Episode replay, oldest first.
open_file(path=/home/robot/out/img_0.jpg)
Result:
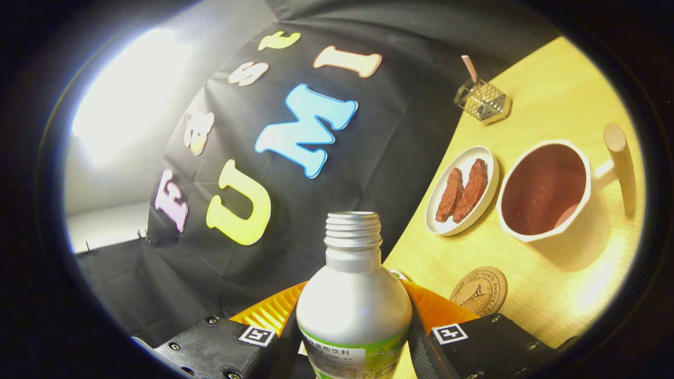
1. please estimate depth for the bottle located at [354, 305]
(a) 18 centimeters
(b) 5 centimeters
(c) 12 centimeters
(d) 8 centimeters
d
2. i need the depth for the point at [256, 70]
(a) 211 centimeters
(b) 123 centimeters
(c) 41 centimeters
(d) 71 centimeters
d
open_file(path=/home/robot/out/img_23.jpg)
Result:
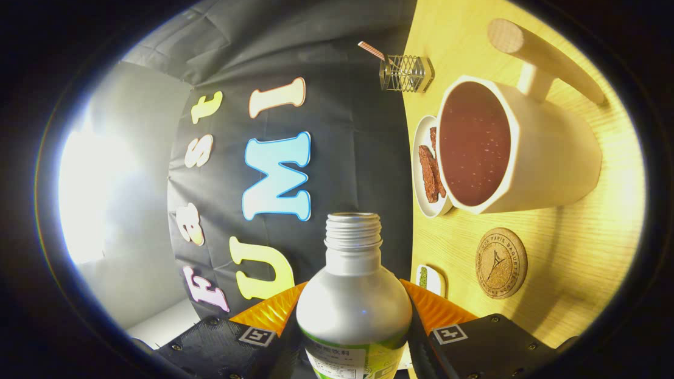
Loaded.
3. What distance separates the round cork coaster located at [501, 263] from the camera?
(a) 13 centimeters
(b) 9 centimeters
a
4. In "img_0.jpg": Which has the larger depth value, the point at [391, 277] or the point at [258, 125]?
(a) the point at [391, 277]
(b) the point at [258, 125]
b
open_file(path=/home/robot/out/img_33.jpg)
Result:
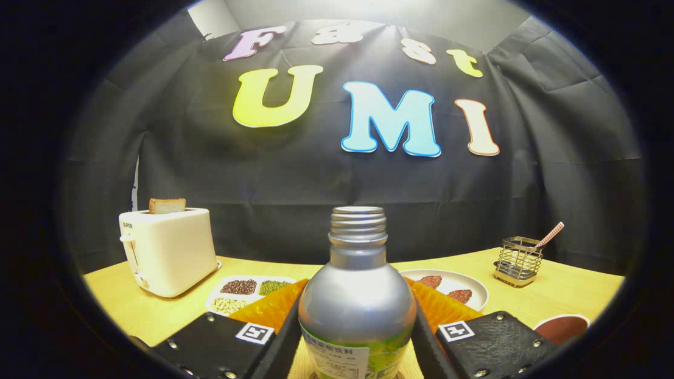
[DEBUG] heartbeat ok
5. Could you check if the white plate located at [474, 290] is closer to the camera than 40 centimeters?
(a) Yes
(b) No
a
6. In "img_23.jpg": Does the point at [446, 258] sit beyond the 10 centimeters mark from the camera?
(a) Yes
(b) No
a
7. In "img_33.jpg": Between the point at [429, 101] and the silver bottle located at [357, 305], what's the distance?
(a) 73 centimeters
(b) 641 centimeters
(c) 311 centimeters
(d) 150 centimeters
a
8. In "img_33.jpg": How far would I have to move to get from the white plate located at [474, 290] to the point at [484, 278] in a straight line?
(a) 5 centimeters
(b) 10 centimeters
b
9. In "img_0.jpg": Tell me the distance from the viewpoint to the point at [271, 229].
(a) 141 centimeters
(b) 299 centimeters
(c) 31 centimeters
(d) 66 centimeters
d
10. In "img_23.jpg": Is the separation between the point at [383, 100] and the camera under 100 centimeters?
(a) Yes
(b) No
a
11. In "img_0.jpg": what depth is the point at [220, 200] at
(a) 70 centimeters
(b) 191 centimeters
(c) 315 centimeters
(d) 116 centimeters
a
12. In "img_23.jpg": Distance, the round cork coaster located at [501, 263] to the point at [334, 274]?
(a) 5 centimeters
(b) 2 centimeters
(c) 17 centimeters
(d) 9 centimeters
c
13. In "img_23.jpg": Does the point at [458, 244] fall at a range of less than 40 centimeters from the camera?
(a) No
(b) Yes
b
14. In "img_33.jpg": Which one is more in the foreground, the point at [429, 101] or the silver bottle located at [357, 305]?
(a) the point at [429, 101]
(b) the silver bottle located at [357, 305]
b
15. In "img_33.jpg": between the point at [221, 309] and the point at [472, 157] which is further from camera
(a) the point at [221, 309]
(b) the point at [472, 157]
b
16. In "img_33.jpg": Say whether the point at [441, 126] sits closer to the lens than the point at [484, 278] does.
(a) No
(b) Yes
a
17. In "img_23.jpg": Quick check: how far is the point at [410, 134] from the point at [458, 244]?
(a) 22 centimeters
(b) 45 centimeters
b
